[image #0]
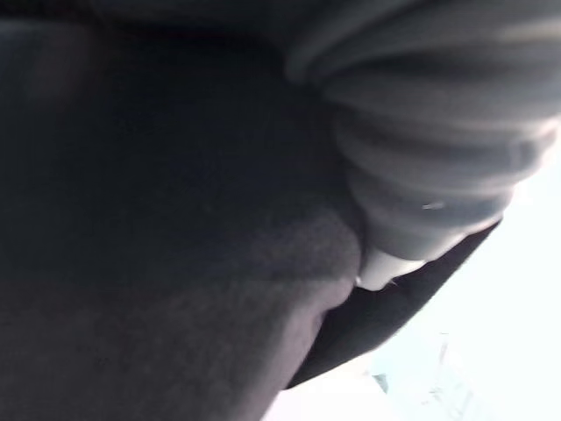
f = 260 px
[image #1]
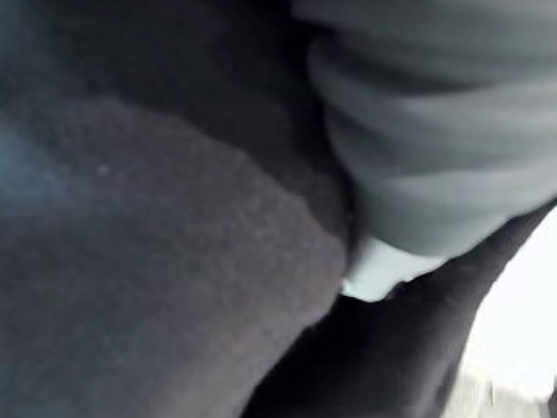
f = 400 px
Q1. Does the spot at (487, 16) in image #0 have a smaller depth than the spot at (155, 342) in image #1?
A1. Yes.

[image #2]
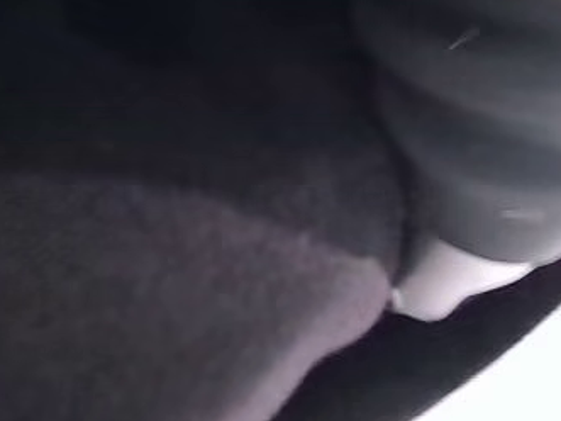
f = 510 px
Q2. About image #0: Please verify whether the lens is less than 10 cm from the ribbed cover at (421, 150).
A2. Yes.

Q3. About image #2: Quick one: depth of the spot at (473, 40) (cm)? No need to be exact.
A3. 6

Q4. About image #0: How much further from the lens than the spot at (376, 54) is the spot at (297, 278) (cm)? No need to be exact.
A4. 2

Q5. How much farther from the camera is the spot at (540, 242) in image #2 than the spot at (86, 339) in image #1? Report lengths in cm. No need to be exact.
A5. 2

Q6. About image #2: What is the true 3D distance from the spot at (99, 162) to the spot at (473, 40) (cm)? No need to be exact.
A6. 5

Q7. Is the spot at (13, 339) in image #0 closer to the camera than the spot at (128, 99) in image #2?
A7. Yes.

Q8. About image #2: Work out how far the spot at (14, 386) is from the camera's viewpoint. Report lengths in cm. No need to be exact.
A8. 7

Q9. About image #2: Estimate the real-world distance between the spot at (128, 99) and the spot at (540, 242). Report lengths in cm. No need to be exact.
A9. 7

